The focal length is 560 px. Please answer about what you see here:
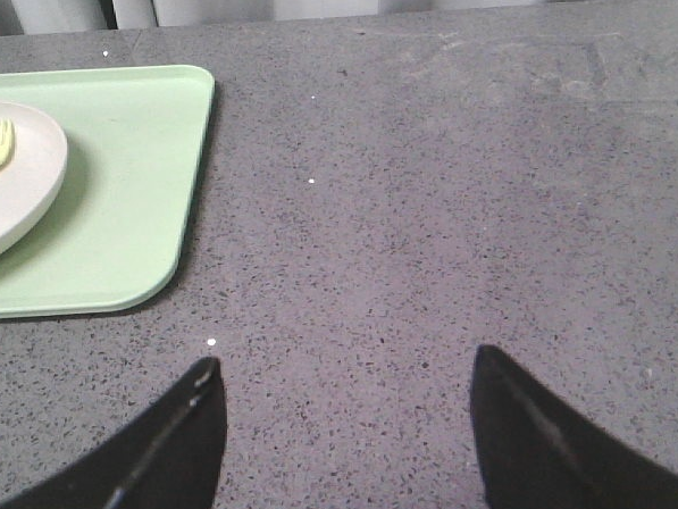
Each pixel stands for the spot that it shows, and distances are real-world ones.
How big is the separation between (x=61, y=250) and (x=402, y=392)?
0.765ft

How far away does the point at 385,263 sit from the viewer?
0.343m

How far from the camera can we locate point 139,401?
11.35 inches

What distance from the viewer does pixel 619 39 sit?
0.514 m

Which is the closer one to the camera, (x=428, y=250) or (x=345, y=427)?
(x=345, y=427)

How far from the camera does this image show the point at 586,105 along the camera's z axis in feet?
1.464

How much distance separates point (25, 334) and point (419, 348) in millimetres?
220

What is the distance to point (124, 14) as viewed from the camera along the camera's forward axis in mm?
573

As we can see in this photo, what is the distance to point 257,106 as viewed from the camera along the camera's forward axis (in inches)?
18.35

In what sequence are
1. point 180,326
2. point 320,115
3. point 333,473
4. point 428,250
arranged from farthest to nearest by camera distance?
point 320,115 > point 428,250 > point 180,326 > point 333,473

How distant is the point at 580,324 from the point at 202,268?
0.222 m

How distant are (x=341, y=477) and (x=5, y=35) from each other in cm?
59.7

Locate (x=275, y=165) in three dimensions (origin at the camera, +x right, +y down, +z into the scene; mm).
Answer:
(-47, -66, 412)

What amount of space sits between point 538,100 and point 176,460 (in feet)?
1.449

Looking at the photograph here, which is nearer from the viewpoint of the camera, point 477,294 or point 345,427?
point 345,427

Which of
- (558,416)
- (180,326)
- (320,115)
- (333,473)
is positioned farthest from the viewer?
(320,115)

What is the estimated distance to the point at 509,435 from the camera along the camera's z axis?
93 millimetres

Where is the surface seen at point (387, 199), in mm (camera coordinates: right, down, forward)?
(34, -38, 382)

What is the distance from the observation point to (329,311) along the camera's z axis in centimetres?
32.0

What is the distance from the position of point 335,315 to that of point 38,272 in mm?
187

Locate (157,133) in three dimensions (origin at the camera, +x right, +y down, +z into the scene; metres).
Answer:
(-0.143, -0.095, 0.442)

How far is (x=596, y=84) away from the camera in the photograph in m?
0.465

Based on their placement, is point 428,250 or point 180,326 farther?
point 428,250
